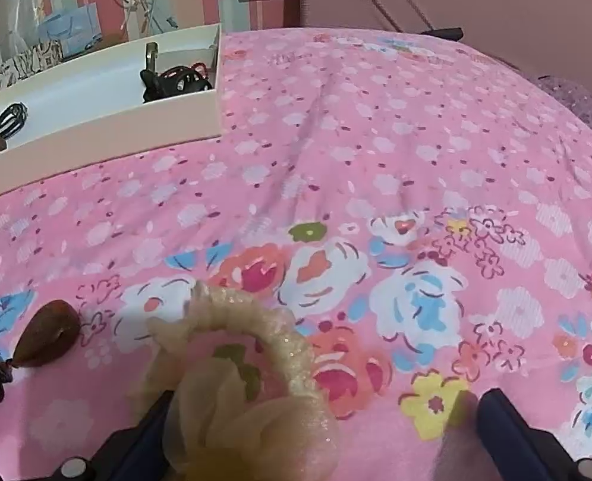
What distance separates the shallow white tray located at <91, 133> from the camera?
8.4 inches
how much further is pixel <512, 16> than pixel <522, 474> from the cam
32.7 inches
From the camera's viewpoint, is pixel <153, 138> closer in than pixel <268, 81>?
Yep
Please report the distance between the lens and pixel <566, 410>.
3.9 inches
What's the camera depth reading for pixel <255, 141>?
9.0 inches
How far off is pixel <207, 321> from whoever took this picture?
4.6 inches
Find the real distance, not the image one, between the shallow white tray located at <91, 133> and pixel <153, 138>.
1.8 inches
how far pixel <268, 81> from pixel <255, 141>
4.2 inches
